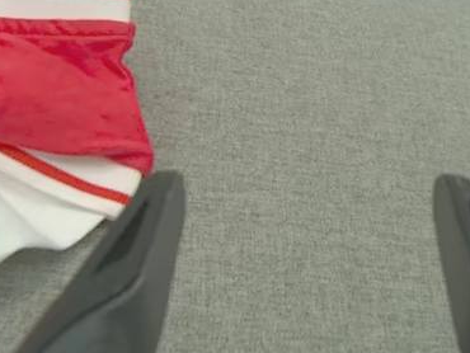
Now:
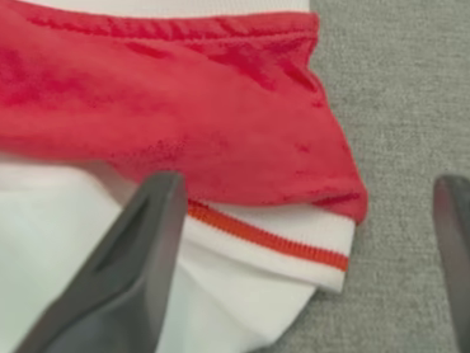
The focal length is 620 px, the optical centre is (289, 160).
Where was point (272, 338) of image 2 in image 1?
[62, 246]
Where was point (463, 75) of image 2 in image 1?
[268, 81]
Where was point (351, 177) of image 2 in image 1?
[141, 140]
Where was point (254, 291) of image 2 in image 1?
[56, 215]
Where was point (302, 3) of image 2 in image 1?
[123, 15]
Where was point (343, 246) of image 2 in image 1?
[129, 189]
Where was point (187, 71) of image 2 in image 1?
[20, 56]
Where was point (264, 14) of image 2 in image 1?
[90, 20]
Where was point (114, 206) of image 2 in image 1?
out of view
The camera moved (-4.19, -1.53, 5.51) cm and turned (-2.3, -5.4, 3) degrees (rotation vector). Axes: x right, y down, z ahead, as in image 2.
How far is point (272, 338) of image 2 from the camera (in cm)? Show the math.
In image 1: (62, 246)
Lens distortion: small
Corrected for the turn = (62, 246) rotated by (2.3, 5.4, -3) degrees = (131, 228)
Shift in x = 131 - 272 = -141 px
Pixels from centre = 131 - 289 = -158 px
Depth = (focal length × move right - pixels from centre × move ahead) / shift = (620 × (-4.19) - (-158) × 5.51) / (-141) = (-2597.8 - (-870.58)) / (-141) = -1727.22 / (-141) = 12.2 cm
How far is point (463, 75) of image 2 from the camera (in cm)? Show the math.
In image 1: (268, 81)
Lens distortion: small
Corrected for the turn = (268, 81) rotated by (2.3, 5.4, -3) degrees = (322, 55)
Shift in x = 322 - 463 = -141 px
Pixels from centre = 322 - 289 = 33 px
Depth = (focal length × move right - pixels from centre × move ahead) / shift = (620 × (-4.19) - 33 × 5.51) / (-141) = (-2597.8 - 181.83) / (-141) = -2779.63 / (-141) = 19.7 cm
